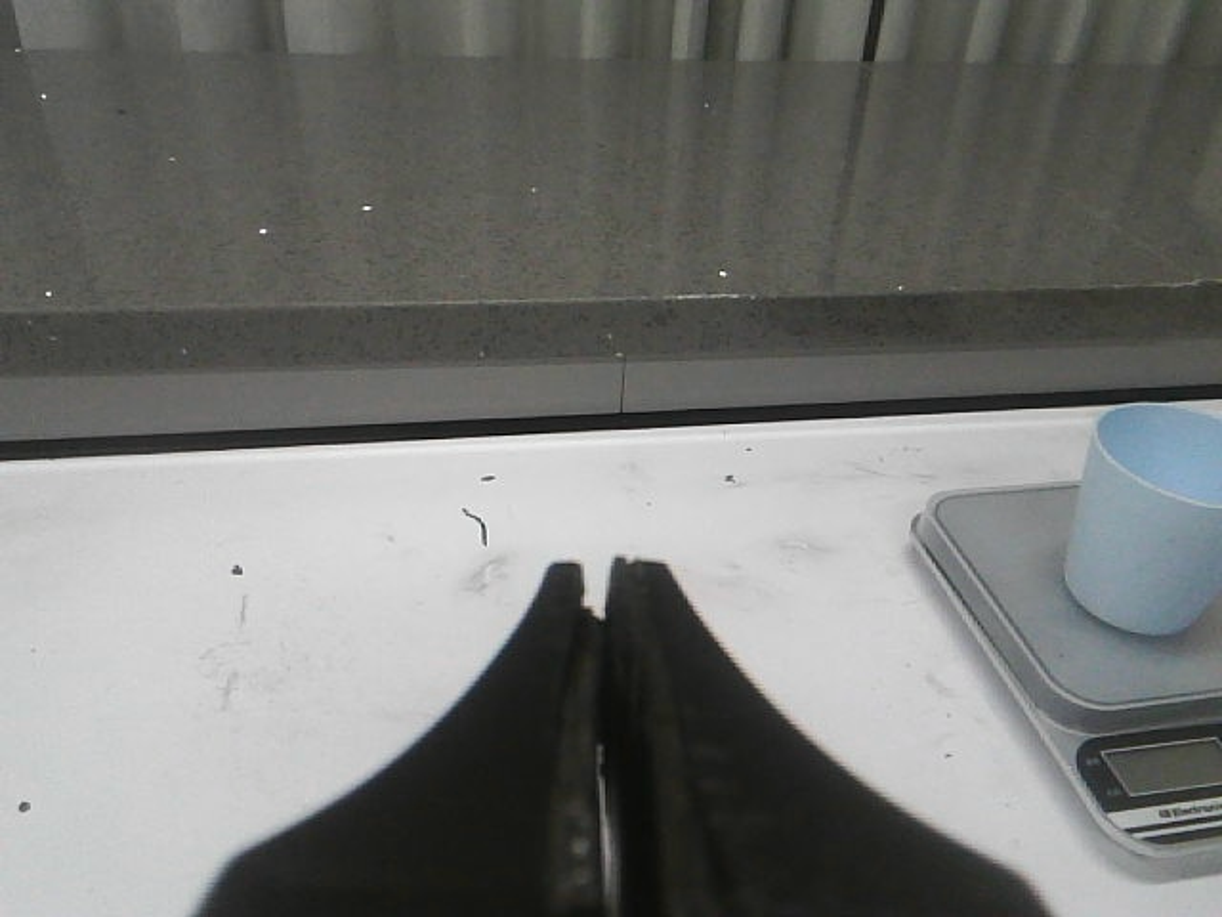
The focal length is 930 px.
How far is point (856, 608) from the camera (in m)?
0.478
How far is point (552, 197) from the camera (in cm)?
69.1
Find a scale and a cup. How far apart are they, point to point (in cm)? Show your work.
Scale: pixel (1121, 705), depth ≈ 38.6 cm
Cup: pixel (1142, 558), depth ≈ 39.1 cm
Difference across the image ≈ 6.0 cm
Depth difference = 39.1 - 38.6 = 0.5 cm
Distance = sqrt(difference across the image^2 + depth difference^2) = sqrt(6.0^2 + 0.5^2) = 6.0 cm
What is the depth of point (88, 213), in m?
0.629
